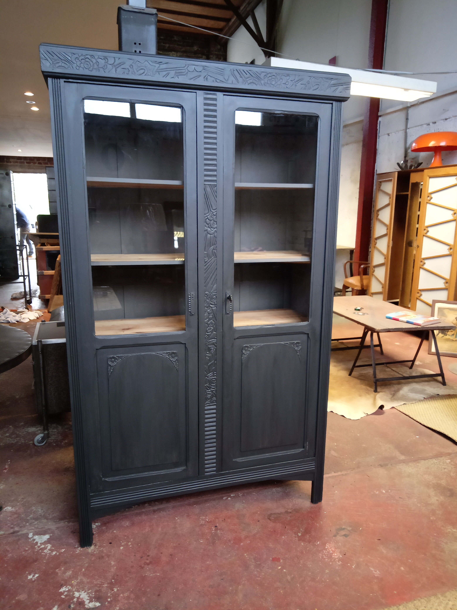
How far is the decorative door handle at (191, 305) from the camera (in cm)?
178.3
